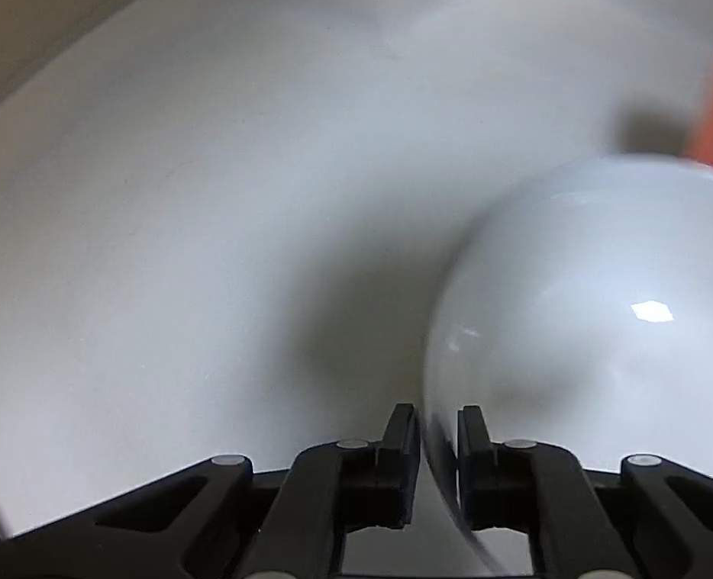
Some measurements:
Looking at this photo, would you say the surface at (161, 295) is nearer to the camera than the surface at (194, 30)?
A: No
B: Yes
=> B
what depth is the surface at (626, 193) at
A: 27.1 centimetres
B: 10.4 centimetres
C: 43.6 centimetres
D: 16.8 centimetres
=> D
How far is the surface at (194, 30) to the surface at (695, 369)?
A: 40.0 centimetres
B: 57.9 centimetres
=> A
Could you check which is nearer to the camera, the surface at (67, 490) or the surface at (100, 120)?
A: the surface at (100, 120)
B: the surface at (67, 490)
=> B
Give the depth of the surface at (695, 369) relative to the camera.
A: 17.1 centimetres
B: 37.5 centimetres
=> A
